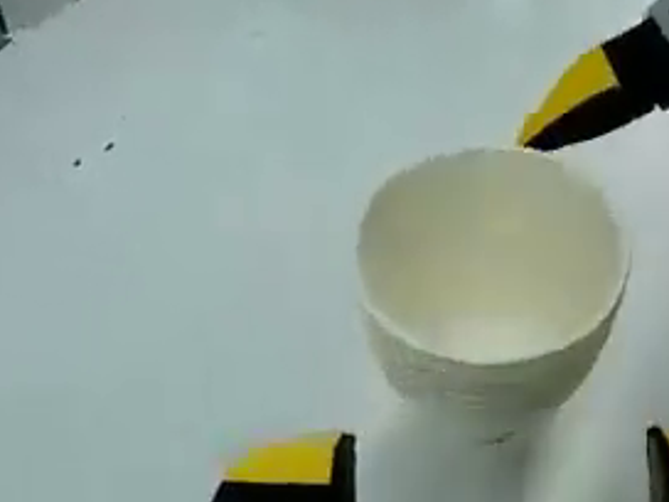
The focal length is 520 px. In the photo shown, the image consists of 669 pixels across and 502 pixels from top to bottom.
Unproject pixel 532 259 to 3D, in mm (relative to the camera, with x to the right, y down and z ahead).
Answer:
(56, 3, 141)

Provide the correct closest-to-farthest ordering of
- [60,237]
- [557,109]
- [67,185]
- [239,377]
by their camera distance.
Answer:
[557,109]
[239,377]
[60,237]
[67,185]

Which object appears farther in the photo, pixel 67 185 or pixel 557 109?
pixel 67 185

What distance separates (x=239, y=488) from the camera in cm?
8.8

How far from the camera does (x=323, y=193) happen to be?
1.095 feet

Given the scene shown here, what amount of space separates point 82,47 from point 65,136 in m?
0.25

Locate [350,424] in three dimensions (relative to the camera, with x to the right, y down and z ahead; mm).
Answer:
(4, 79, 230)

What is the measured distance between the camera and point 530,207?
142mm

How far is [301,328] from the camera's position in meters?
0.27

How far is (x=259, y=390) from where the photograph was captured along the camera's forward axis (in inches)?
9.93

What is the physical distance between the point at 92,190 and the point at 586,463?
1.275 ft

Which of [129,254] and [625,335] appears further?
[129,254]

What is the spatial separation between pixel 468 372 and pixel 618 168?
253 millimetres

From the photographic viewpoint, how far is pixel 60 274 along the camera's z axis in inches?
13.32

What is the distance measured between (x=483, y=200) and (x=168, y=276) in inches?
8.92

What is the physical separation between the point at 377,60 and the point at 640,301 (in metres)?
0.31

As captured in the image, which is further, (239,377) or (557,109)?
(239,377)

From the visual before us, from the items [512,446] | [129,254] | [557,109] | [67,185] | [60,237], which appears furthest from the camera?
[67,185]

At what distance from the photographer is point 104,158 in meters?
0.42

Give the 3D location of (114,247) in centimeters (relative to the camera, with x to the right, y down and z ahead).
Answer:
(-15.6, 0.1, 34.2)

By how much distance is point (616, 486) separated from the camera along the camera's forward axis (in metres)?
0.18

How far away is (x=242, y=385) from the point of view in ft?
0.84

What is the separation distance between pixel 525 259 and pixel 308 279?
6.46 inches
